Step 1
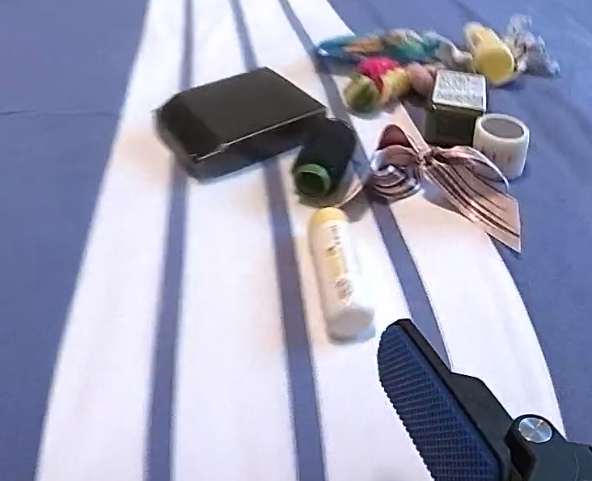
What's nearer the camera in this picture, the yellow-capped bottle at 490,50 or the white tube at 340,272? Pretty sure it's the white tube.
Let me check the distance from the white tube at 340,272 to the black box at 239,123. The distance is about 12.4 cm.
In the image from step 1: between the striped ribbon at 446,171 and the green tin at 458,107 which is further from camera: The green tin is the more distant one.
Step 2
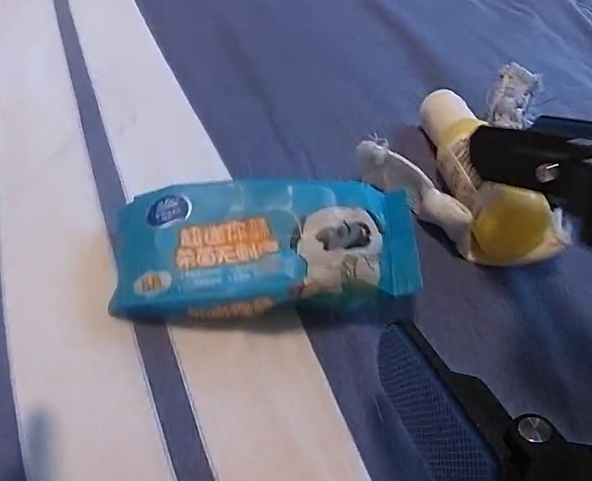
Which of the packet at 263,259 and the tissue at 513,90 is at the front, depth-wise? I'd say the packet.
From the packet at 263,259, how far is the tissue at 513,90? About 15.8 cm.
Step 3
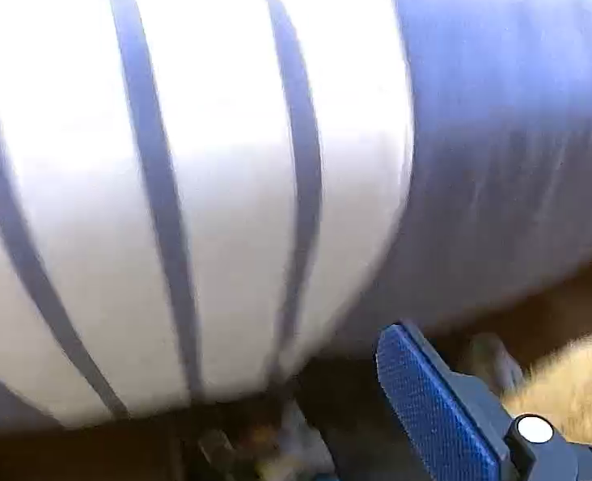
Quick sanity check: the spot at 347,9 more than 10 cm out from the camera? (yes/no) yes
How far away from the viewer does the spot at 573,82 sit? Close to 23.3 cm.
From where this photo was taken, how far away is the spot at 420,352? It's 10.0 cm away.
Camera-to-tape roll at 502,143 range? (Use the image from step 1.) About 26.0 cm from the camera.
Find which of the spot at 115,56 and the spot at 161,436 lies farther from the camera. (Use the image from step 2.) The spot at 115,56 is the more distant one.
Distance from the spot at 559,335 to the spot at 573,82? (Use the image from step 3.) Straight line: 59.3 cm.
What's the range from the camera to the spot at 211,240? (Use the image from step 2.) About 15.3 cm from the camera.
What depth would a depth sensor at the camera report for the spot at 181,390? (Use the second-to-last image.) About 14.5 cm.
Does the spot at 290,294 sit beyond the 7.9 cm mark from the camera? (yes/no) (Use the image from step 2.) yes
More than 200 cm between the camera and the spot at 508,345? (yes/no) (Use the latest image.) no
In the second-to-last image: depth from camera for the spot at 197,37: Close to 26.2 cm.
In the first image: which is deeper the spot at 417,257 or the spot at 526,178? The spot at 526,178, by depth.
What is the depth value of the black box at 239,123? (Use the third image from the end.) The camera is 28.4 cm from the black box at 239,123.
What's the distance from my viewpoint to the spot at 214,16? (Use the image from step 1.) The camera is 48.1 cm from the spot at 214,16.
